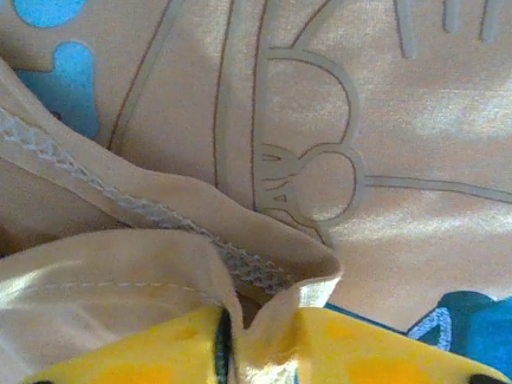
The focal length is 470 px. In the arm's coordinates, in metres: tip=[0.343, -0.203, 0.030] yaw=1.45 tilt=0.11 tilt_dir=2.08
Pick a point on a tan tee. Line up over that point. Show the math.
Tan tee: at (172, 217)
Going straight down, the gripper lands at: (261, 330)
Offset right in the picture ~ -0.016 m
Offset up in the picture ~ 0.024 m
Picture right, in the arm's axes = (cos(yaw), sin(yaw)) = (cos(1.45), sin(1.45)) = (0.121, 0.993)
Picture up, in the arm's axes = (-sin(yaw), cos(yaw)) = (-0.993, 0.121)
Move = offset right * picture right + offset up * picture up = -0.016 * (0.121, 0.993) + 0.024 * (-0.993, 0.121) = (-0.026, -0.013) m
Target = tip + move = (0.343, -0.203) + (-0.026, -0.013) = (0.317, -0.216) m
Distance to move = sqrt((-0.026)**2 + (-0.013)**2) = 0.029 m
Already lined up (within 0.02 m)? 0.029 >= 0.02, so no
